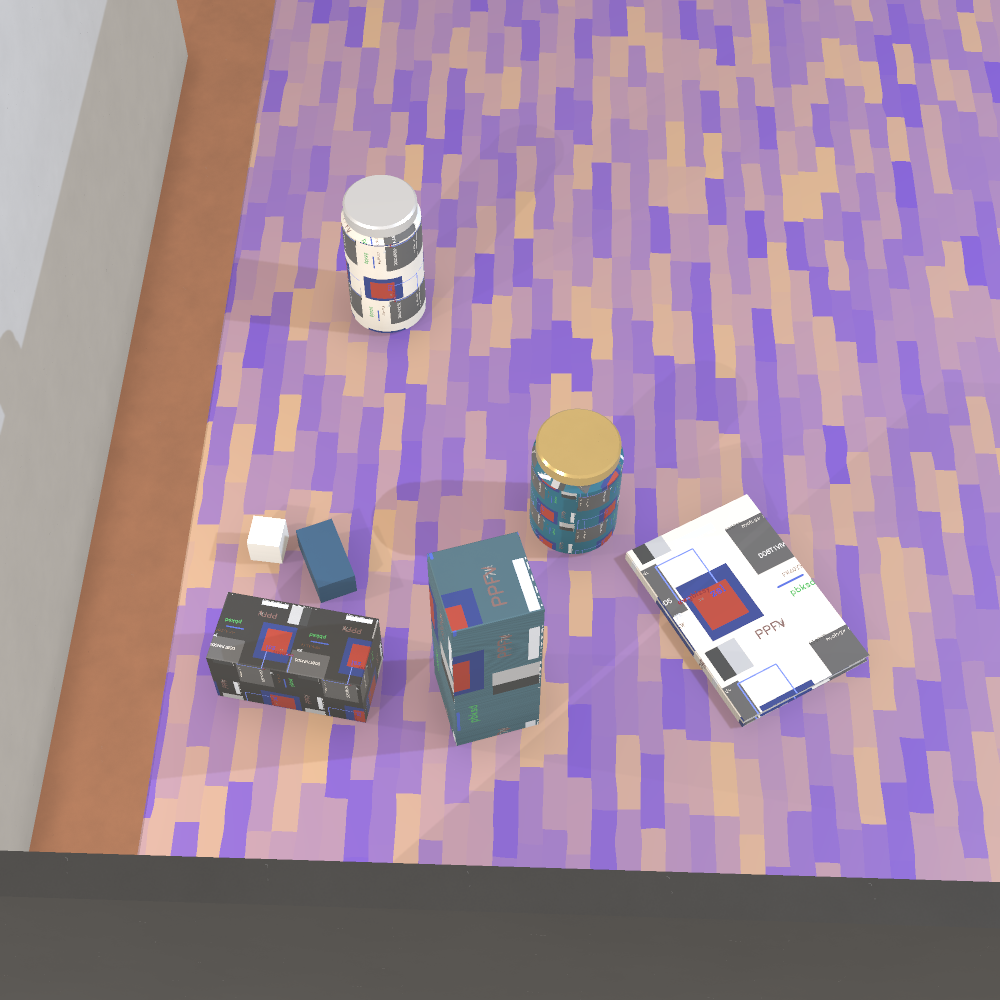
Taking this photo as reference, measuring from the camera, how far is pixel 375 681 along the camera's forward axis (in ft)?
4.50

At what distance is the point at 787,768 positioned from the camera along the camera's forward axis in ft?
4.39

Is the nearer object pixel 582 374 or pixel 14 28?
pixel 582 374

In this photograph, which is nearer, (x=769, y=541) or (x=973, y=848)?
(x=973, y=848)

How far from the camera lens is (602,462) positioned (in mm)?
1356

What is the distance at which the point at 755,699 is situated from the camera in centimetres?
136.1

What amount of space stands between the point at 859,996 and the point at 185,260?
1899 millimetres

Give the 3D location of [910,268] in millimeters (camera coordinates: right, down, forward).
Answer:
(416, -235, 1638)

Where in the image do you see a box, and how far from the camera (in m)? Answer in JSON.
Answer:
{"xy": [296, 656], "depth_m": 1.316}

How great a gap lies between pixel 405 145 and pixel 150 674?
0.77 metres

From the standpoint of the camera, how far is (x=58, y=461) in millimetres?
2008

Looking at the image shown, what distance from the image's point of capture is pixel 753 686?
136.8cm

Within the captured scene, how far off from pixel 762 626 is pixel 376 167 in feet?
2.18

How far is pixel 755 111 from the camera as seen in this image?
1761 millimetres

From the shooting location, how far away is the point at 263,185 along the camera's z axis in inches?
66.86

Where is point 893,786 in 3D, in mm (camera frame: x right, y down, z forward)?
(324, 236, 1331)

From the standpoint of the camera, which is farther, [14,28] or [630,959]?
[14,28]

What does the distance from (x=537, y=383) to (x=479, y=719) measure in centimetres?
38.0

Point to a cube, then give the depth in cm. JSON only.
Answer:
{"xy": [268, 539], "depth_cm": 142.5}
